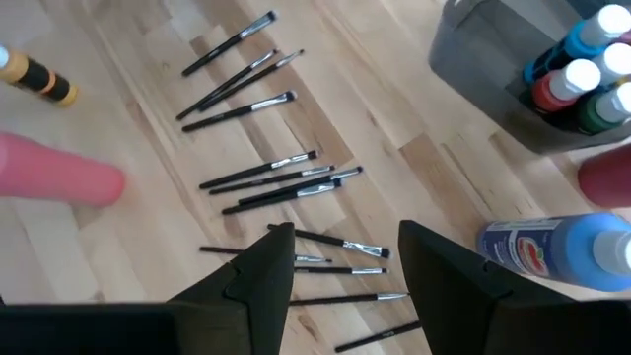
If I crop a thin strip at a time from the left side, which of the bottle seen at <25, 73> or the white cap seen at <575, 80> stays in the picture longer?
The white cap.
If this photo were rotated a full 360 degrees, would the white cap seen at <575, 80> end up to the right or left of the bottle seen at <25, 73>?
Right.
